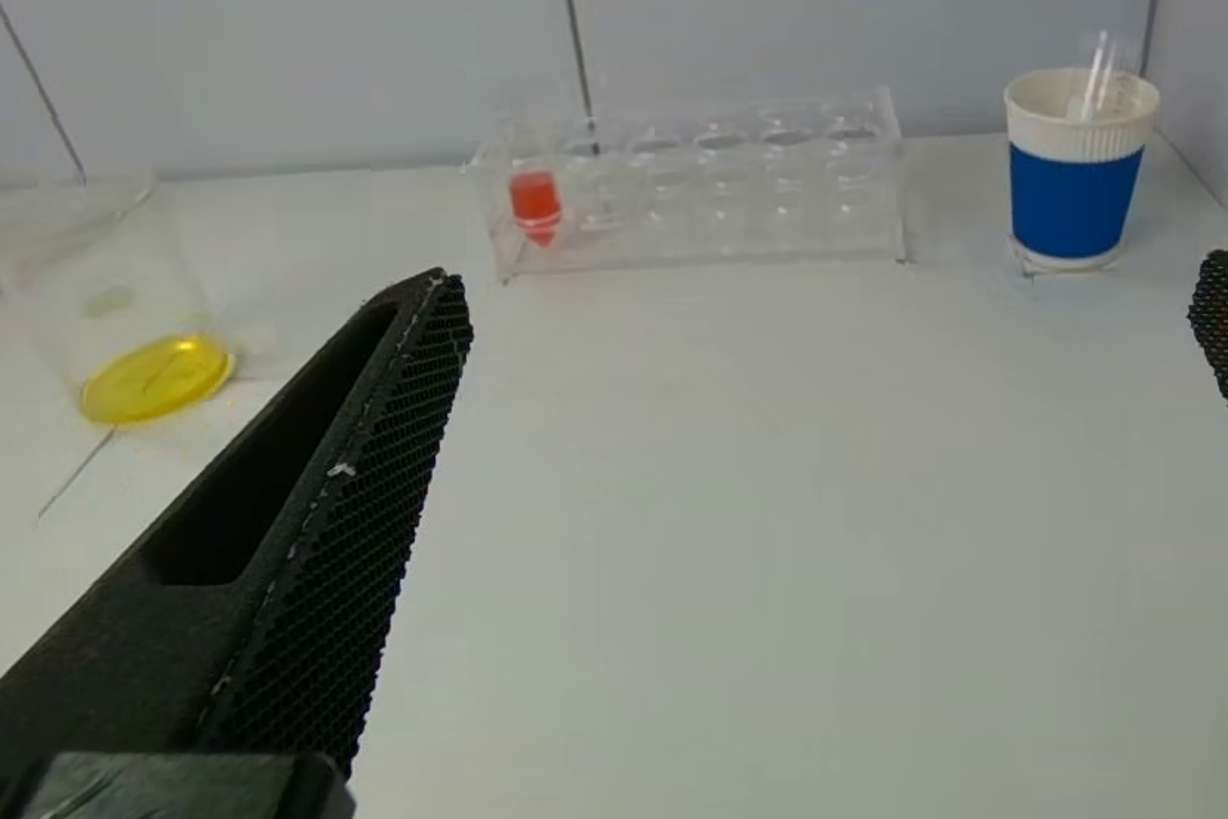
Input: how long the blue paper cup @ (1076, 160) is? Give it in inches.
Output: 4.3 in
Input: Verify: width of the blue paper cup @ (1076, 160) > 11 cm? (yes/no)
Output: no
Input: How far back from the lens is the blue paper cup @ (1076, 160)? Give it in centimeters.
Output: 48.3 cm
